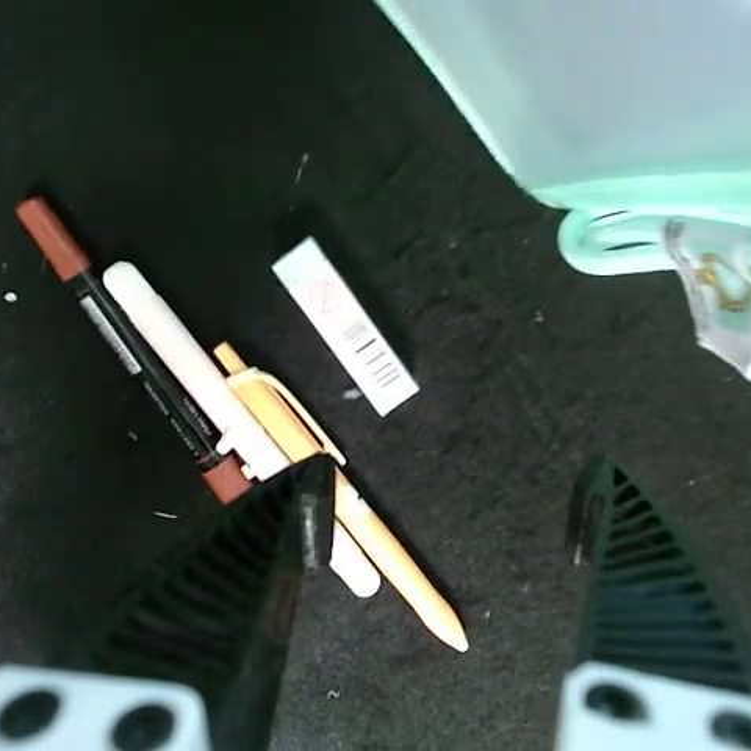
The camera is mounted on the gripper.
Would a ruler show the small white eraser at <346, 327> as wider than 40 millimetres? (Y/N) N
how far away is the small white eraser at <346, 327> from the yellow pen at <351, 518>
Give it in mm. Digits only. 69
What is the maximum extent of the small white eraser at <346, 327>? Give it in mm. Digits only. 65
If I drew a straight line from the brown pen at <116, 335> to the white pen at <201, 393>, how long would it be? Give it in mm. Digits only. 33
